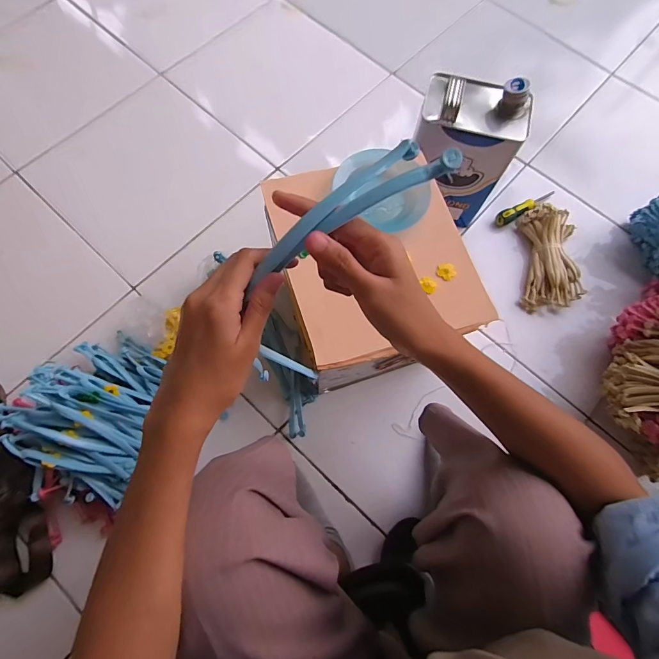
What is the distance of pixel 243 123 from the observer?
1.191m

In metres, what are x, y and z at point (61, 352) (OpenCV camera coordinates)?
(-0.484, 0.041, 0.680)

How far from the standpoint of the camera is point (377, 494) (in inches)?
25.17

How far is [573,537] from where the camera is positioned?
26.2cm

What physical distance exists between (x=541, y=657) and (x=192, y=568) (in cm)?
21.9

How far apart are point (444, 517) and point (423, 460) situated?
1.140 ft

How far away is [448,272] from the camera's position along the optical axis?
0.489 metres

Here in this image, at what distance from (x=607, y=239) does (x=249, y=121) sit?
3.409ft

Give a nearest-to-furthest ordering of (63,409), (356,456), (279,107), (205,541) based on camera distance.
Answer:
(205,541) < (63,409) < (356,456) < (279,107)

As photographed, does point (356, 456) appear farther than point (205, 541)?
Yes

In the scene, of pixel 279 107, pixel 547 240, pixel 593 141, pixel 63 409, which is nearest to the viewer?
pixel 63 409

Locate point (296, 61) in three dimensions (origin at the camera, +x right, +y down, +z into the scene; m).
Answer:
(-0.091, -0.736, 1.036)

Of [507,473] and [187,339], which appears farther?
[507,473]

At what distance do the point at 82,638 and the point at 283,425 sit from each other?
43.1 cm

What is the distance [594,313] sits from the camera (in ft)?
2.809

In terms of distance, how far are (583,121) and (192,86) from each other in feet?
4.145

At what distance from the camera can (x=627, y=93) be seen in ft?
3.423

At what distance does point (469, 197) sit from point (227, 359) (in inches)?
25.00

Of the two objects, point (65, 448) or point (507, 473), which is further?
point (65, 448)

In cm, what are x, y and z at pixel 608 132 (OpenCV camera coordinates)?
(87.1, -61.5, 117.8)

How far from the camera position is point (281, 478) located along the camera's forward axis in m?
0.451

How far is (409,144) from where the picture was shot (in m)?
0.248

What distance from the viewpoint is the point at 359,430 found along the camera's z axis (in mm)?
667
